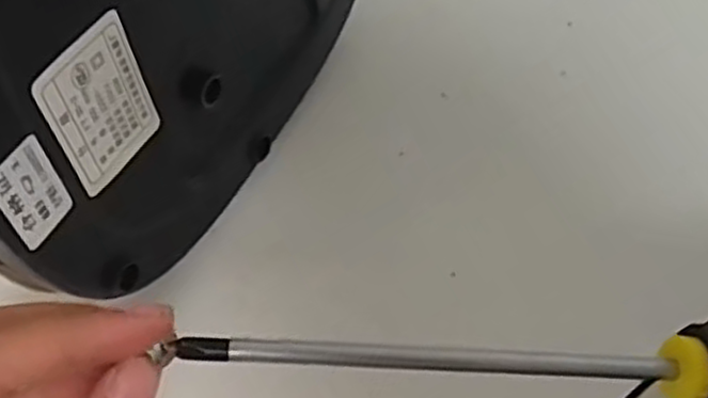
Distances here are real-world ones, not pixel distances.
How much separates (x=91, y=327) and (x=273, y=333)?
145mm

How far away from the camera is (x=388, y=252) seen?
12.48 inches

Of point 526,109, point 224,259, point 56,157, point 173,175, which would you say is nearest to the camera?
point 56,157

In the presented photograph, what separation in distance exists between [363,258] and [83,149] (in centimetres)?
13.1

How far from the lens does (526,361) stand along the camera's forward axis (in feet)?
0.632

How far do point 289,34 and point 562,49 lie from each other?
0.453 ft

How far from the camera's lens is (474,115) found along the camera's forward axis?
351 millimetres

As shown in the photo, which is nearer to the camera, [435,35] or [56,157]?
[56,157]

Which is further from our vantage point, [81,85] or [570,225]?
[570,225]

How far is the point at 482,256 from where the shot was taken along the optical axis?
1.048 feet

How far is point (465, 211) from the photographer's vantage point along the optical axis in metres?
0.327

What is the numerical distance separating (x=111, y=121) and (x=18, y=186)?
38mm

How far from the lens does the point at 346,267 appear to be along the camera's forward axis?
316 mm

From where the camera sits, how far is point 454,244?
1.043 feet

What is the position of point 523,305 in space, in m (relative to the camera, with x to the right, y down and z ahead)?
(0.067, 0.042, 0.318)

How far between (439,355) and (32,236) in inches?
4.58

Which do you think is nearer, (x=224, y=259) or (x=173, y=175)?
(x=173, y=175)

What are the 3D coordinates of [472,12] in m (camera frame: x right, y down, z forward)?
(0.056, -0.090, 0.376)

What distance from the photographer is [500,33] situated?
374 millimetres

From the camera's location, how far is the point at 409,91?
35.3cm

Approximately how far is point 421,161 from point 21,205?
178 mm

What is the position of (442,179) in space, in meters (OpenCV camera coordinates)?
(0.037, -0.008, 0.334)

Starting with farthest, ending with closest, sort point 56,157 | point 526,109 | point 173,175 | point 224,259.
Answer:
point 526,109
point 224,259
point 173,175
point 56,157
